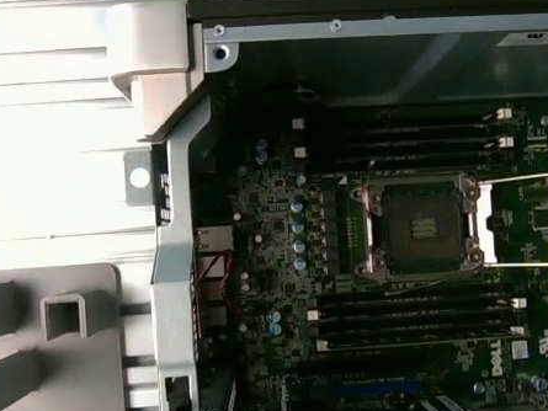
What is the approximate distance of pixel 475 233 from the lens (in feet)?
1.149

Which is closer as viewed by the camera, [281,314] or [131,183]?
[131,183]

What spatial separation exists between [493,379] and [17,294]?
36.2 cm

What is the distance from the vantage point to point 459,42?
0.836ft

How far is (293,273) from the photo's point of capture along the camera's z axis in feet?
1.159

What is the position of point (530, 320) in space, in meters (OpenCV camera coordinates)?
(0.191, 0.086, 0.354)

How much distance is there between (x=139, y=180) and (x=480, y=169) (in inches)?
10.08

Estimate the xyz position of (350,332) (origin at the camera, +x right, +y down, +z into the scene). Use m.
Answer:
(0.055, 0.092, 0.346)

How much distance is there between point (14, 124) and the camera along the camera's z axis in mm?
377

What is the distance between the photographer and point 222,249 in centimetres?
32.5

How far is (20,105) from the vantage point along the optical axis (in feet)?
1.241

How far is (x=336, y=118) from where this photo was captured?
360 millimetres

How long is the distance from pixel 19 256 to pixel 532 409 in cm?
40.1

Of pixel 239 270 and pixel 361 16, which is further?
pixel 239 270

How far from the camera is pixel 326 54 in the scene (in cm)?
24.4

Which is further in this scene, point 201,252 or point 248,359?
point 248,359

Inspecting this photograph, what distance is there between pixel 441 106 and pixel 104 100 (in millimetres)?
254

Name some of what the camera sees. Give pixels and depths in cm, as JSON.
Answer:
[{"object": "socket", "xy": [424, 230], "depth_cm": 35.6}]
